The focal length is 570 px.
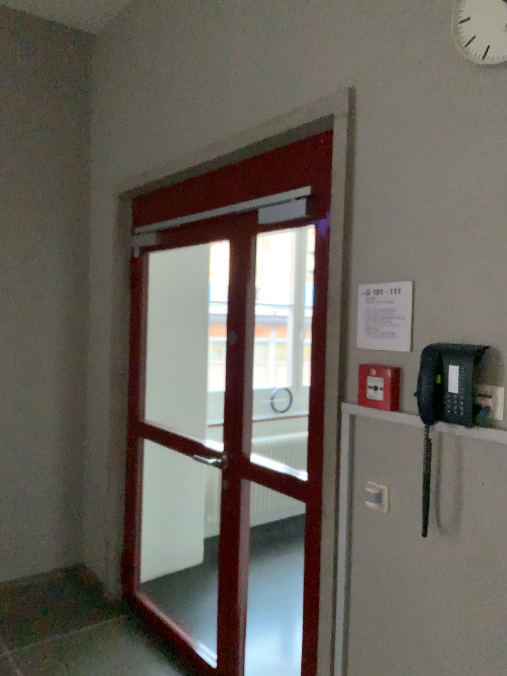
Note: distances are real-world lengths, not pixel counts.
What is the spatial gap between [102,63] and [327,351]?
266 cm

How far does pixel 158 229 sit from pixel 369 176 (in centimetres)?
145

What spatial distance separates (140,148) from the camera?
10.0ft

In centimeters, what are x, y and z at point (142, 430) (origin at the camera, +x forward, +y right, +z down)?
(307, -59, 54)

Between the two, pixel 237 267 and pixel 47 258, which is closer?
pixel 237 267

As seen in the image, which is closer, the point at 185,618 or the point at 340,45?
the point at 340,45

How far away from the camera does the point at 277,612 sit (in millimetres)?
3240

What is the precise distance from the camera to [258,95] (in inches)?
90.0

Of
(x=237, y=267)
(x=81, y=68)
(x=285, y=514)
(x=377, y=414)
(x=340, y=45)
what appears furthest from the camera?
(x=285, y=514)

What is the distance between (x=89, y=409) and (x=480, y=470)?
2.62m

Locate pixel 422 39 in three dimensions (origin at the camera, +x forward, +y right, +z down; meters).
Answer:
(1.66, 0.49, -0.85)

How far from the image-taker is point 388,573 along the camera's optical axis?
5.72 ft

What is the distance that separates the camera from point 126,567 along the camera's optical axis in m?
3.26

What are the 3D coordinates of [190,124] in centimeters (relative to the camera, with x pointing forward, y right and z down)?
(267, -29, -97)

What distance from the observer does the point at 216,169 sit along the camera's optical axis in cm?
259

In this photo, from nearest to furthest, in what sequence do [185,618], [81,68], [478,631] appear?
1. [478,631]
2. [185,618]
3. [81,68]

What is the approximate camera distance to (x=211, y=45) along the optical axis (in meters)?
2.57

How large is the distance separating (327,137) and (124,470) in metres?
2.19

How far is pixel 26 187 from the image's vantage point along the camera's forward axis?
3416 mm

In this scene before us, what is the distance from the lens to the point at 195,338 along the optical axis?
3832mm

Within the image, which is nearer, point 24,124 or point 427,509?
point 427,509

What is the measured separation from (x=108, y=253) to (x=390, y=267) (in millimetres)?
2148

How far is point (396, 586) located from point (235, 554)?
856 millimetres
